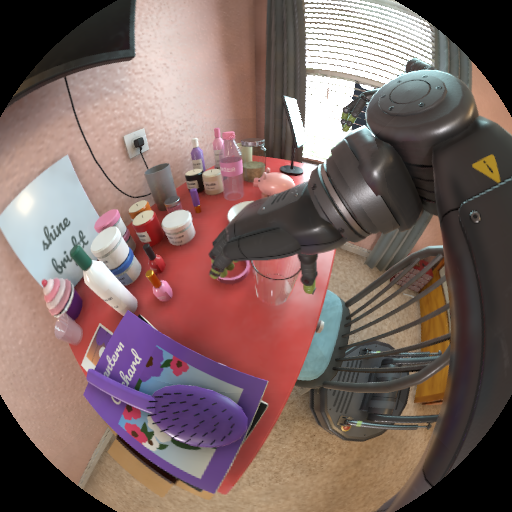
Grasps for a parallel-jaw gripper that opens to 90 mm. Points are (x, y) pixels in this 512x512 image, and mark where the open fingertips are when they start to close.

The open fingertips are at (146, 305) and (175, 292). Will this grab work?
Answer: No

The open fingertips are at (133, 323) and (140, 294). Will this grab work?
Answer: No

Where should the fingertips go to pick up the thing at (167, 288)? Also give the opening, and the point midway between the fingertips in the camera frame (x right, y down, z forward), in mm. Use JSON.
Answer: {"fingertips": [[142, 290], [173, 277]], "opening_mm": 62, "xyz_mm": [-166, 48, 262]}

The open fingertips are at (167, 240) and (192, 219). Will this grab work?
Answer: Yes

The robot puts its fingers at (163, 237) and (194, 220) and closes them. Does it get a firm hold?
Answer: Yes

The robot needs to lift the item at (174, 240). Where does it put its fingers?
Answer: [[162, 237], [197, 222]]

